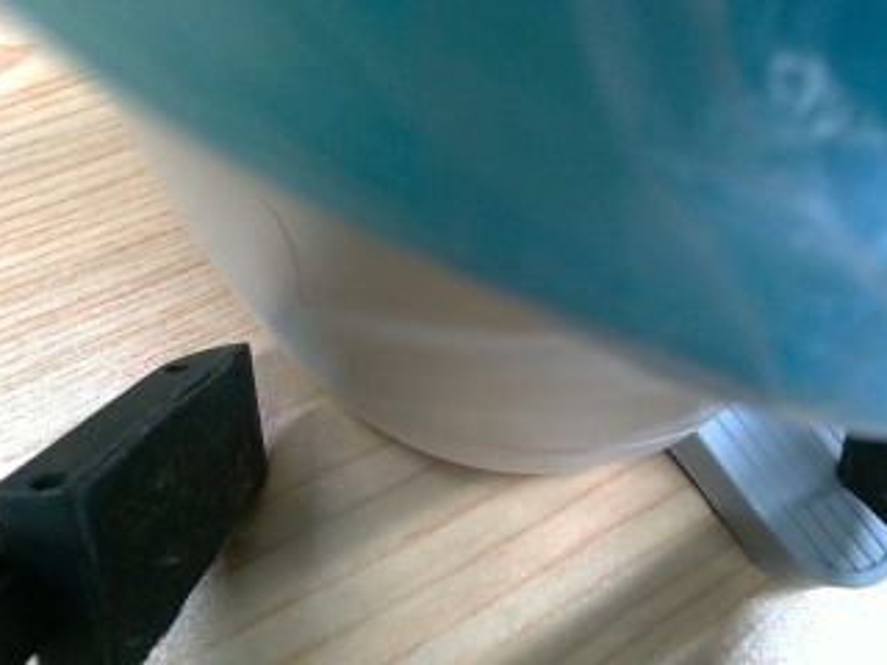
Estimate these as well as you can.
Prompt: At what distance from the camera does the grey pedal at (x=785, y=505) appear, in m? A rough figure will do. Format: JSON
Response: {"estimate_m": 0.08}

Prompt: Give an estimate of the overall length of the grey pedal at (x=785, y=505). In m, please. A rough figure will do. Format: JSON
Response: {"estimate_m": 0.03}

